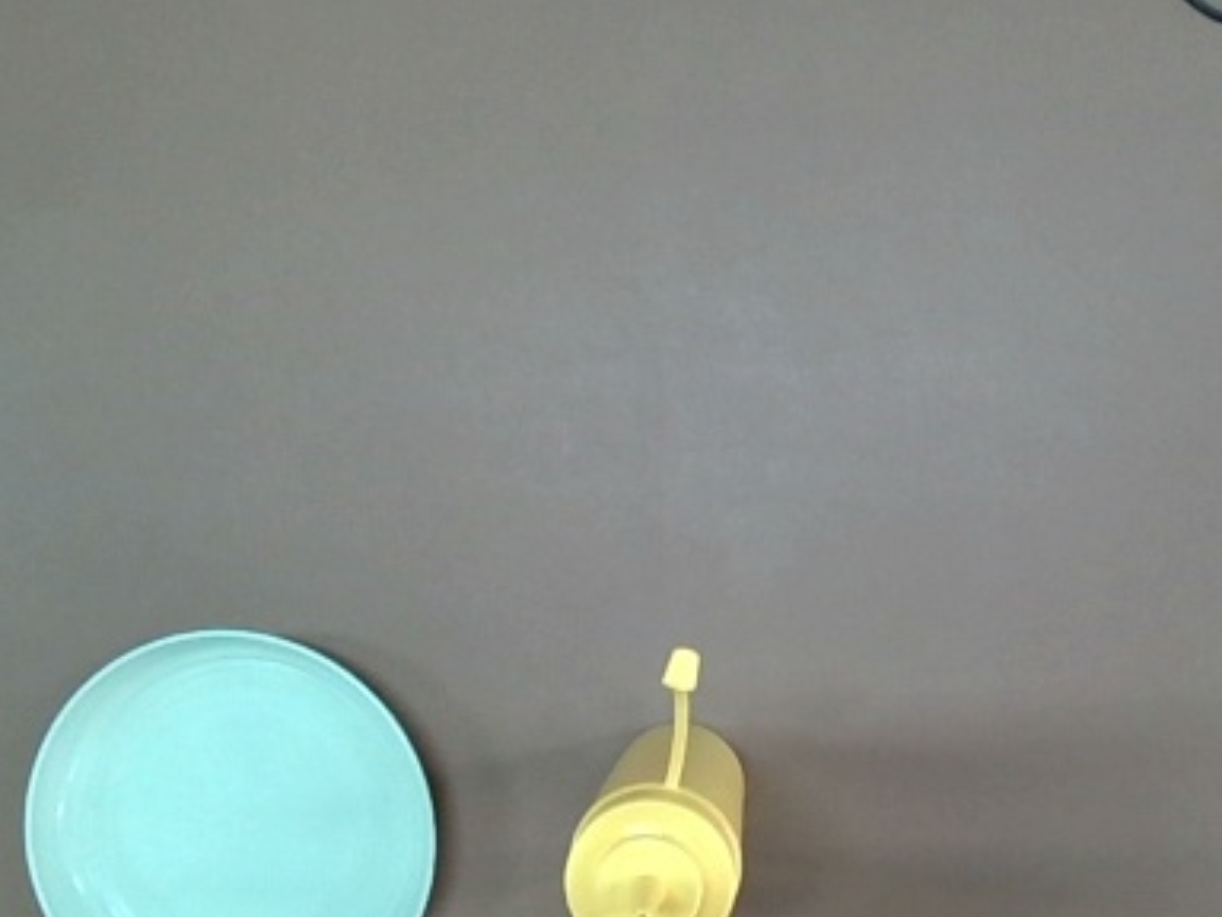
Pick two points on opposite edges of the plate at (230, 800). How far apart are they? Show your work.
Actual span ≈ 19.6 cm
Edges: (27, 834), (434, 834)
Apparent span = 434 - 27 = 407 px
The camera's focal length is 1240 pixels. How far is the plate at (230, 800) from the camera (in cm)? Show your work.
Distance from the camera = focal length * actual span / apparent span = 1240 * 19.6 / 407 = 59.7 cm
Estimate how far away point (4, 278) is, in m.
0.593
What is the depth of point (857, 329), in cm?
58.5
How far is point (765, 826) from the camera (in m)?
0.602
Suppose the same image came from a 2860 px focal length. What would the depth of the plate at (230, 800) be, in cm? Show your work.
Distance from the camera = focal length * actual span / apparent span = 2860 * 19.6 / 407 = 137.7 cm
